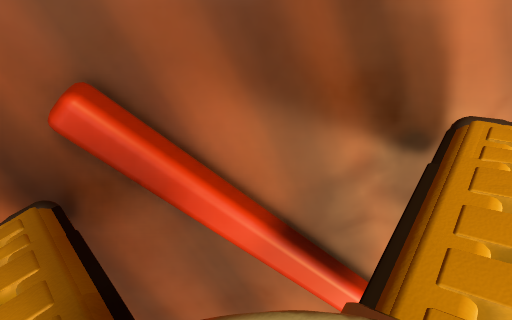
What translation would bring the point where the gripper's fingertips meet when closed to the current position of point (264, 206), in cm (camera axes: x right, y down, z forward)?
(0.3, 0.4, 1.9)

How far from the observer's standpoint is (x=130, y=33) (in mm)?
103

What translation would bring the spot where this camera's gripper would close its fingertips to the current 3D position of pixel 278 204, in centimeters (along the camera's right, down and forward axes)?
(0.8, 0.4, 1.9)

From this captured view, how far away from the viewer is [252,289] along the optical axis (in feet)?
0.529

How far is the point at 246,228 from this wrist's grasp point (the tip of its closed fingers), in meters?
0.012

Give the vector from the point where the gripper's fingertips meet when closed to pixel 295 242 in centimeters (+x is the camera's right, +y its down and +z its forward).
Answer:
(1.4, 1.7, 1.6)

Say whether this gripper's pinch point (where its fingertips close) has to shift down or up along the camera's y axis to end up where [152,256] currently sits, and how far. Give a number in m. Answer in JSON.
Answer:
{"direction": "down", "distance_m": 0.025}

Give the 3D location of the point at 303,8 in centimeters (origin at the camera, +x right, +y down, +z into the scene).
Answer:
(1.3, -4.1, 10.1)

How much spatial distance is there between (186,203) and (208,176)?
0.011 meters

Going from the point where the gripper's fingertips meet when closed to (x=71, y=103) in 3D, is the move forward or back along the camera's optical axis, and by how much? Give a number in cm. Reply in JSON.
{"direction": "back", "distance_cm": 1.9}

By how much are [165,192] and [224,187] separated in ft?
0.063

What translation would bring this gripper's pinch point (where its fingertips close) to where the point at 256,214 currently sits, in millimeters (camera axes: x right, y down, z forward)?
(0, 6, 9)

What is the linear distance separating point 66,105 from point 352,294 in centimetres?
11.8

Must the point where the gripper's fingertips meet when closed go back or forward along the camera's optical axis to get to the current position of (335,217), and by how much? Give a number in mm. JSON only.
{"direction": "forward", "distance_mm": 24}

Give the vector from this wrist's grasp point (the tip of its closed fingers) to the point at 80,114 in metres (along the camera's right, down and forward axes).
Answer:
(-0.046, -0.025, -0.018)

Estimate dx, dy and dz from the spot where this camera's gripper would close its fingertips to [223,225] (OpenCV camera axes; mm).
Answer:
(-10, 9, 5)

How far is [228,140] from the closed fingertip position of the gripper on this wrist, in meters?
0.021

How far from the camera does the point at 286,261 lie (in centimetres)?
13.3

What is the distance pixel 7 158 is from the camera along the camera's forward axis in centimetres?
12.2

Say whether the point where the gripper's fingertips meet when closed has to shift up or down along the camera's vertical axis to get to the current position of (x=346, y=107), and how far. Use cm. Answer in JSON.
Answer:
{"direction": "up", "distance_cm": 2.9}
